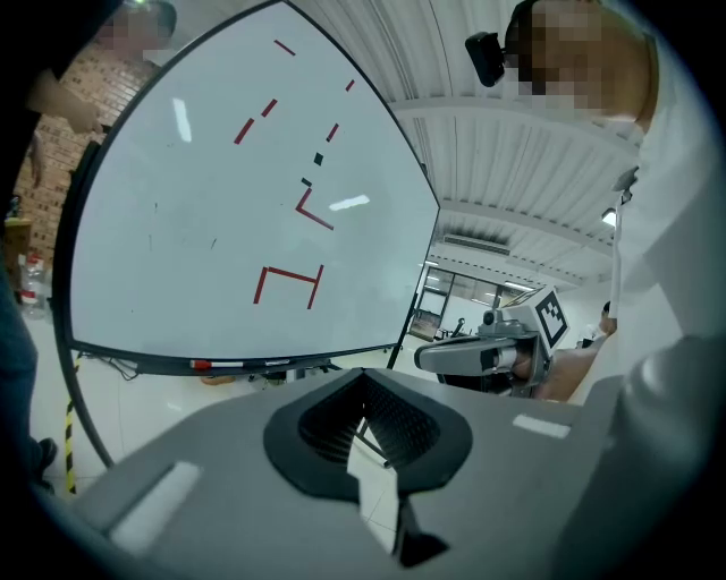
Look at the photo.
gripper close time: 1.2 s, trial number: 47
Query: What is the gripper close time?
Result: The gripper close time is 1.2 s.
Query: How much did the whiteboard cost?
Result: Can't tell from the photo.
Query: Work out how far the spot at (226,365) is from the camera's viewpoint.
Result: It's roughly 286mm from the lens.
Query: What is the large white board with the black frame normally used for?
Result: It is normally used for writing or drawing on with markers that can be wiped off.
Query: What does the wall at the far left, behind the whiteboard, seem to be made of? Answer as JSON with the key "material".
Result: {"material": "brick"}
